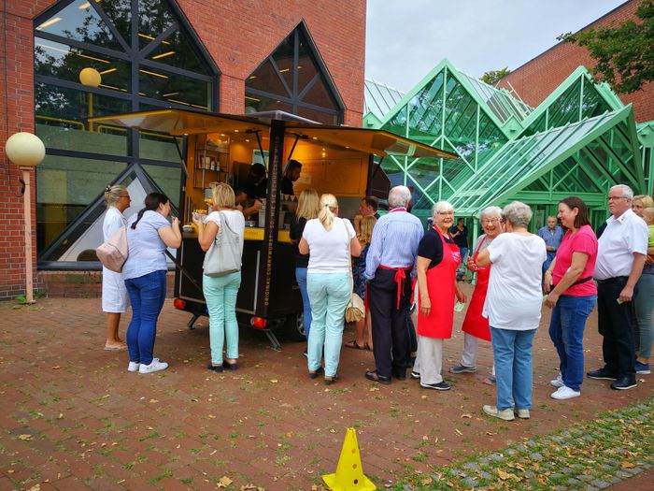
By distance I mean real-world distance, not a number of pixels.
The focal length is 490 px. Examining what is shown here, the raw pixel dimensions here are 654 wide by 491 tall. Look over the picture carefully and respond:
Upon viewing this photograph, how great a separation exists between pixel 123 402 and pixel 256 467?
1669mm

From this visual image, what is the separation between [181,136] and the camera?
7.12 meters

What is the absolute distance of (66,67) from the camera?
8766mm

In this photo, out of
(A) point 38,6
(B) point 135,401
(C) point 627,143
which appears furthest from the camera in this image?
(C) point 627,143

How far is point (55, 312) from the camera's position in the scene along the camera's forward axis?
752 centimetres

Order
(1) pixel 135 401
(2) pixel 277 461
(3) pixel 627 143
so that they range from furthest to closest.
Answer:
(3) pixel 627 143
(1) pixel 135 401
(2) pixel 277 461

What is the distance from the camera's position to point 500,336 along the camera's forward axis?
4203 millimetres

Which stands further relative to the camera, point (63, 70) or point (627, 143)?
point (627, 143)

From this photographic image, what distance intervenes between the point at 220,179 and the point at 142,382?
12.0 ft

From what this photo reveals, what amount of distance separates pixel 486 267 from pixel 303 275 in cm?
203

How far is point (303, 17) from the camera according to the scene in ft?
39.2

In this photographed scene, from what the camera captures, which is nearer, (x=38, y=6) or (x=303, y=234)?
(x=303, y=234)

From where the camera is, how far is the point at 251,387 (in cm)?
475

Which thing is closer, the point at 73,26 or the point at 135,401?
the point at 135,401

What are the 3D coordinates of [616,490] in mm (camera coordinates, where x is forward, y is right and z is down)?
(3160, 1878, 1590)

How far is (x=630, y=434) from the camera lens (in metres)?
4.03

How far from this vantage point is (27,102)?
8117mm

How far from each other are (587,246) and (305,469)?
10.5 feet

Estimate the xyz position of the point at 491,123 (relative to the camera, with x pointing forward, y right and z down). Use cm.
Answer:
(1906, 646, -476)

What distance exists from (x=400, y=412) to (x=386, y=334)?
0.92m

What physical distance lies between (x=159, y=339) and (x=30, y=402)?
2.25 metres

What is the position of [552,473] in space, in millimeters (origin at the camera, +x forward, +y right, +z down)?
(3322, 1540, 1556)

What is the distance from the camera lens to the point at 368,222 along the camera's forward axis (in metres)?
6.16
